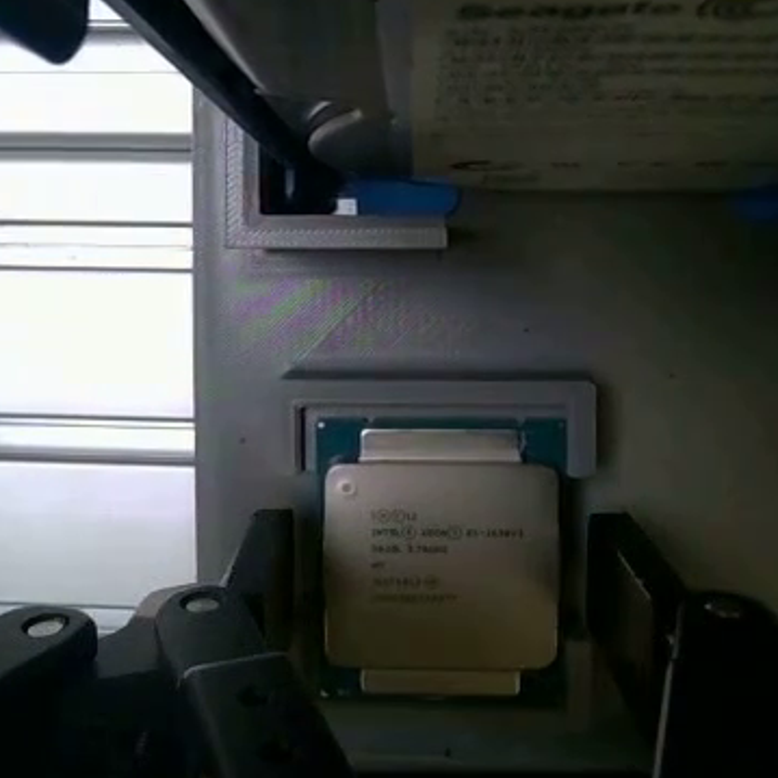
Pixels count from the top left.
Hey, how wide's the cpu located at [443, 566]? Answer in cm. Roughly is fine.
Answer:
4
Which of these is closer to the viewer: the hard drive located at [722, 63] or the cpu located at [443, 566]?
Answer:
hard drive
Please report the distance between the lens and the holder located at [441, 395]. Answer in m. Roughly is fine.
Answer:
0.15
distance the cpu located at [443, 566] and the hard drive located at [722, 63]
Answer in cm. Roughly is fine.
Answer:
11
